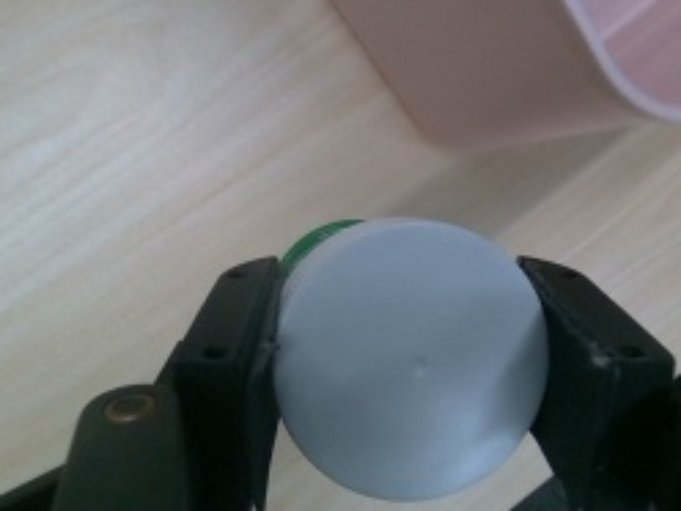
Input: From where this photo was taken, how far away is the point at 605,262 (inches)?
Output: 10.7 inches
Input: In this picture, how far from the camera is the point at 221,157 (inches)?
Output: 9.1 inches
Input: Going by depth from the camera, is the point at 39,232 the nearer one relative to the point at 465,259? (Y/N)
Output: N
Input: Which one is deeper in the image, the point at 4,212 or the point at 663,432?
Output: The point at 4,212
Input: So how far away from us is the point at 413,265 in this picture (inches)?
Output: 3.5 inches
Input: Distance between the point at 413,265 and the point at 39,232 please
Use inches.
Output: 7.0 inches
